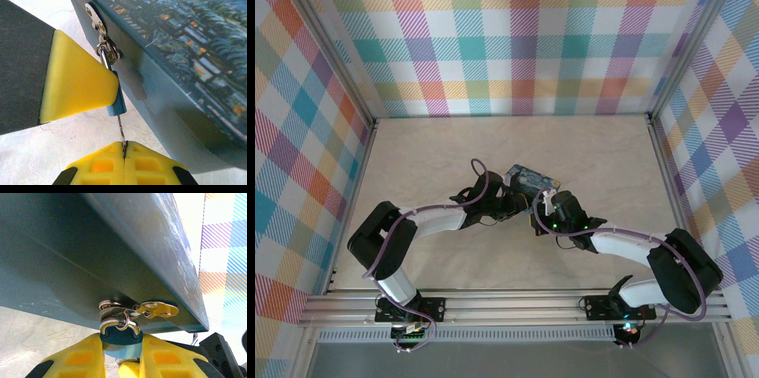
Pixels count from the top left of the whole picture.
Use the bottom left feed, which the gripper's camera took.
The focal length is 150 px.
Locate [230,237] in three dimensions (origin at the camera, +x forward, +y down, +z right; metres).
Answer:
(0.518, -0.168, 0.379)

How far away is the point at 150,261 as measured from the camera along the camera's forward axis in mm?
47

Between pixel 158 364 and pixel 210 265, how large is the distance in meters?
0.61

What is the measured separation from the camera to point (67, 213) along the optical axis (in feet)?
0.11

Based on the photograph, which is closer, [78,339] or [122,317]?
[122,317]

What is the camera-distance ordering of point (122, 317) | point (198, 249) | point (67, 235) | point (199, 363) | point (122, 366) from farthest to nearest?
point (198, 249)
point (122, 366)
point (122, 317)
point (199, 363)
point (67, 235)

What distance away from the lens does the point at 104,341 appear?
83 mm

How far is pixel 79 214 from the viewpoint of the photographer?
0.03 m

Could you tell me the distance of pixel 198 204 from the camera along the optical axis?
17.70 inches

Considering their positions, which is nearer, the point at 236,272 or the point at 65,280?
the point at 65,280

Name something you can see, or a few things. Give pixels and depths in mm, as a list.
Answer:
- small blue padlock [120, 337]: 87 mm
- painted tin [116, 250]: 41 mm

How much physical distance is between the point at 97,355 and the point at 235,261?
61.6cm

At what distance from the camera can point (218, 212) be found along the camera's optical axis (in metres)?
0.53

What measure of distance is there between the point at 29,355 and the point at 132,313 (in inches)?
4.06

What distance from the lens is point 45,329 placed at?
0.14 meters

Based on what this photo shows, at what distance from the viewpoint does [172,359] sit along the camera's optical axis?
0.228 ft

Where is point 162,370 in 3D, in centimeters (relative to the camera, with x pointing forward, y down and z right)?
(5.7, 3.2, 1.5)

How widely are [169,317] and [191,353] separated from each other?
0.02m
